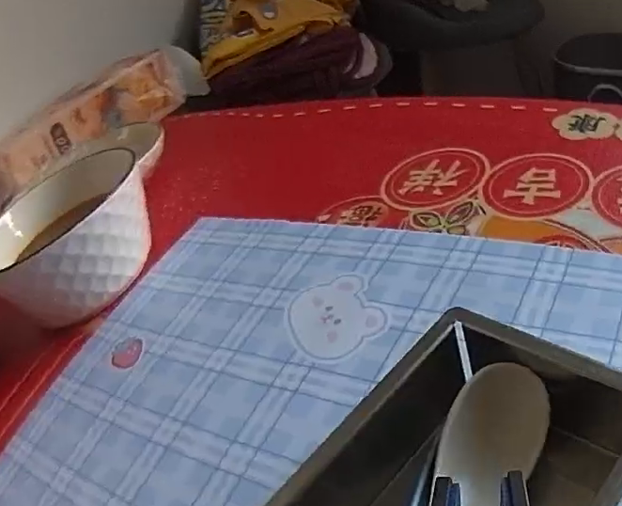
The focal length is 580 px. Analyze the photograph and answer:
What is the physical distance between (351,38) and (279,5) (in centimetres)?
13.4

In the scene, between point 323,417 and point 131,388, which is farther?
point 131,388

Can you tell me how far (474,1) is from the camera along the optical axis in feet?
2.916

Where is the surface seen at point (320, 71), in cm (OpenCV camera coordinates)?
(0.3, -24.3, 76.0)

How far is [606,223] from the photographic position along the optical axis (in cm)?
30.3

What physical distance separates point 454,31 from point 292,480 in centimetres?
84.8

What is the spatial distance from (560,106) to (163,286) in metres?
0.339

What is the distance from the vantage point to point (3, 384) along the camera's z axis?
382mm

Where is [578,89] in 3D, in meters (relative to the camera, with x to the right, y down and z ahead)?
(0.429, -0.292, 0.885)

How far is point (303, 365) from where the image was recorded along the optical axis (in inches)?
11.28

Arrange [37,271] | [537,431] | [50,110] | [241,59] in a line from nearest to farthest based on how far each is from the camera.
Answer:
1. [537,431]
2. [37,271]
3. [50,110]
4. [241,59]

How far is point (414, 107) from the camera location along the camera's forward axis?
51.2cm

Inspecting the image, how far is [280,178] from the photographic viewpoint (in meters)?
0.472

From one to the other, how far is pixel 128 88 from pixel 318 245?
45.3 cm

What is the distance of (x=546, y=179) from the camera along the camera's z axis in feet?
1.170

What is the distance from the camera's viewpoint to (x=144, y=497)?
0.254 m

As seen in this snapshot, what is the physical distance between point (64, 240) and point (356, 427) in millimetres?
244

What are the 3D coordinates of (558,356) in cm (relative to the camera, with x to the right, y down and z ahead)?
(8.8, 3.6, 19.2)

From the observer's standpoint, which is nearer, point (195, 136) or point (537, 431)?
point (537, 431)

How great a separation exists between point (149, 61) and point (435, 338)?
0.633m

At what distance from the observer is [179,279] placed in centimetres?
39.7

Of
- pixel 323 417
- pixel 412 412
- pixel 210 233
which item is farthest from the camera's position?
pixel 210 233
